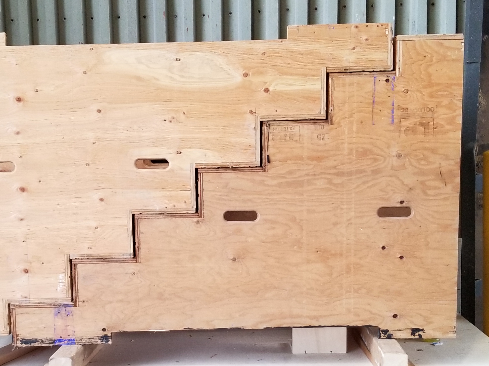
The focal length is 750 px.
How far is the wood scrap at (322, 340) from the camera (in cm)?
341.5
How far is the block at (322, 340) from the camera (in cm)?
341.5
